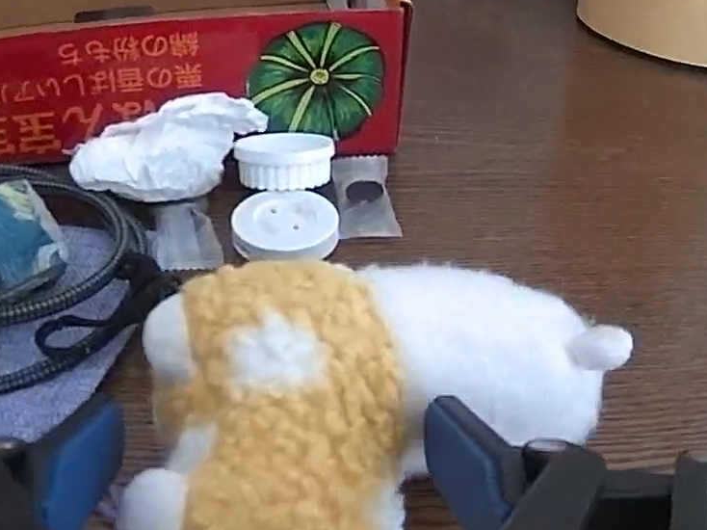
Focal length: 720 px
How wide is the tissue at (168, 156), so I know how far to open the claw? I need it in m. That'd be about 0.036 m.
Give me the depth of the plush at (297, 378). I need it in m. I'd say 0.127 m.
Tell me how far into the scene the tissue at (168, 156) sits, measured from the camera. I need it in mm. Roughly 267 mm.
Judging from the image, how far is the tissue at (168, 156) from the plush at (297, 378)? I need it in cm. Just about 15.7 cm.
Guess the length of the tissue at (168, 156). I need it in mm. Roughly 74 mm at its longest.
